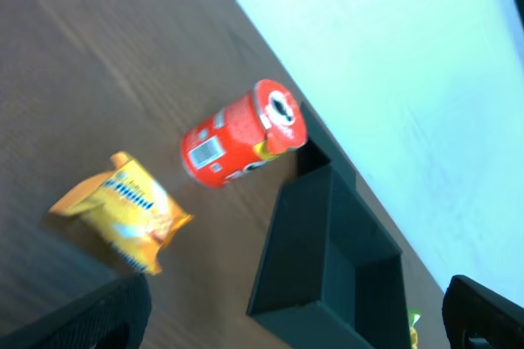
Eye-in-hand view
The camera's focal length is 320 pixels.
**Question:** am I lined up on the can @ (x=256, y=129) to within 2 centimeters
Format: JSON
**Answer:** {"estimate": false}

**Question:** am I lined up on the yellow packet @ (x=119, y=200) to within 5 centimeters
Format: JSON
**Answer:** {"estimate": false}

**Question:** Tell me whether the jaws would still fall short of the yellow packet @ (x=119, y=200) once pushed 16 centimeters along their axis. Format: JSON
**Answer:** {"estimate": false}

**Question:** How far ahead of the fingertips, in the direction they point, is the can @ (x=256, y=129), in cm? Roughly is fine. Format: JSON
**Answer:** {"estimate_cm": 18}

